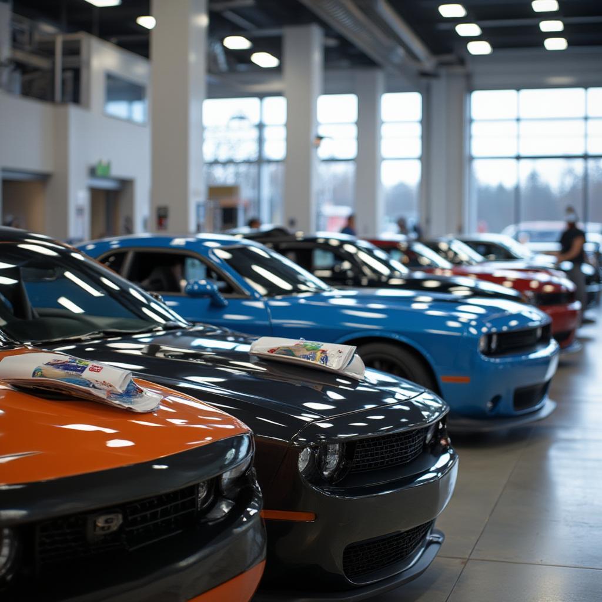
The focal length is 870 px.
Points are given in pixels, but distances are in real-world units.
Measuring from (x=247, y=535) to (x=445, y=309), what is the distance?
3.72m

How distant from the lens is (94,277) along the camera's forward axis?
409cm

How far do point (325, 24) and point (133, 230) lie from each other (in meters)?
6.76

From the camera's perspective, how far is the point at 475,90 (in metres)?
27.0

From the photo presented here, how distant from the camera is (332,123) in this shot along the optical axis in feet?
91.5

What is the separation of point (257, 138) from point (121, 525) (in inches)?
1087

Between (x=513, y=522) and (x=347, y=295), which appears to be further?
(x=347, y=295)

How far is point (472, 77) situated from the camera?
26781mm

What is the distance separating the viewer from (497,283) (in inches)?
406

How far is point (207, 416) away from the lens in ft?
8.38

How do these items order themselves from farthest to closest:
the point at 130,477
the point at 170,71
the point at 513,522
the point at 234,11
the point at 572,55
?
the point at 572,55 → the point at 234,11 → the point at 170,71 → the point at 513,522 → the point at 130,477

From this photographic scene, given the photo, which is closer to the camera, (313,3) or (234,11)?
(313,3)

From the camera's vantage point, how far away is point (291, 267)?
648cm

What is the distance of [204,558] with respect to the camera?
85.2 inches

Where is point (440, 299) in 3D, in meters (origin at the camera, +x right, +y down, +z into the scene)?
(1.00, -0.01, 6.23)

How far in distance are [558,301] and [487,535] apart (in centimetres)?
569

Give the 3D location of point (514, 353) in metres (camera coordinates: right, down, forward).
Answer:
(1.43, 0.35, 5.82)

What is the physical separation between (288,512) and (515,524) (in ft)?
6.42

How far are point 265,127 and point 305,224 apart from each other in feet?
37.3

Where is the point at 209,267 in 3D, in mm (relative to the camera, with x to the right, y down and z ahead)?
(-634, -231, 6031)

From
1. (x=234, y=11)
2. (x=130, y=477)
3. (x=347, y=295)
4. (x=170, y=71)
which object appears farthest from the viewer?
(x=234, y=11)

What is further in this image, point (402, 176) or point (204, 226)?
point (402, 176)

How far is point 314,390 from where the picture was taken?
319 centimetres
